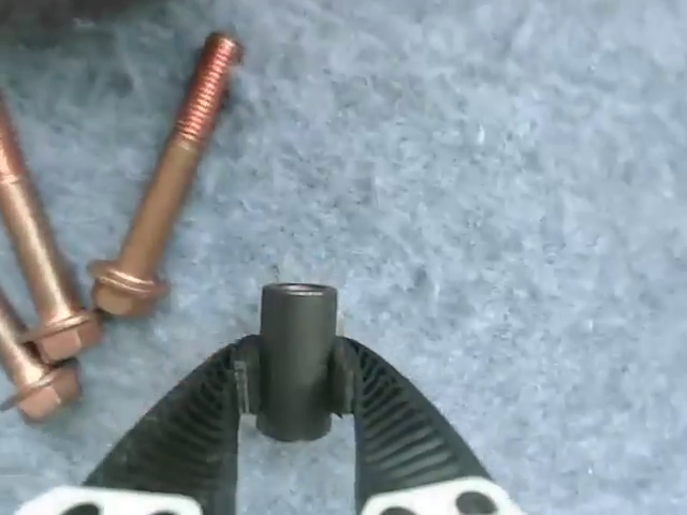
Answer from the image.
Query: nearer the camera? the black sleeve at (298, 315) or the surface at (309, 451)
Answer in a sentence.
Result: Of the black sleeve at (298, 315) and the surface at (309, 451), nearest the camera position is the black sleeve at (298, 315).
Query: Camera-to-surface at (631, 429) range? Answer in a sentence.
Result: From where the picture was taken, the surface at (631, 429) is about 0.145 m away.
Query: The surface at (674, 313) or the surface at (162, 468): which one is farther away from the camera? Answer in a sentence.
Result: Of the surface at (674, 313) and the surface at (162, 468), the one sitting further away is the surface at (674, 313).
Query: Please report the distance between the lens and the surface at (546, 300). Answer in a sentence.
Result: The estimated depth of the surface at (546, 300) from the camera is 0.138 m.
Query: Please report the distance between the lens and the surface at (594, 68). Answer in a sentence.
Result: The distance between the lens and the surface at (594, 68) is 0.128 m.
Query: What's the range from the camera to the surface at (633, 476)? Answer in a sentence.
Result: The estimated depth of the surface at (633, 476) from the camera is 0.147 m.
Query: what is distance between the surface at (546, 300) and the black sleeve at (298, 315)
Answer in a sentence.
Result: The estimated distance from the black sleeve at (298, 315) to the surface at (546, 300) is 0.073 m.
